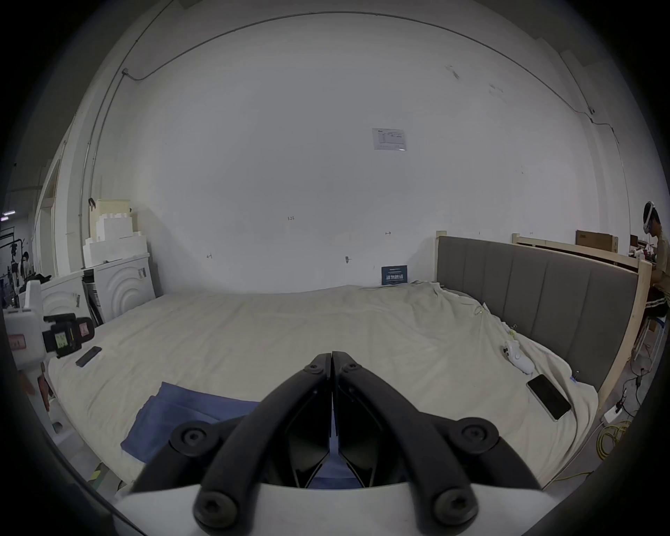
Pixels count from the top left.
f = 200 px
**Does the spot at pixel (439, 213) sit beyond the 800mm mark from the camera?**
Yep.

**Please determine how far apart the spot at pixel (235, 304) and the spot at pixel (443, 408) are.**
1041mm.

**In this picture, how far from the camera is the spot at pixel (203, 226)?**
1207mm.

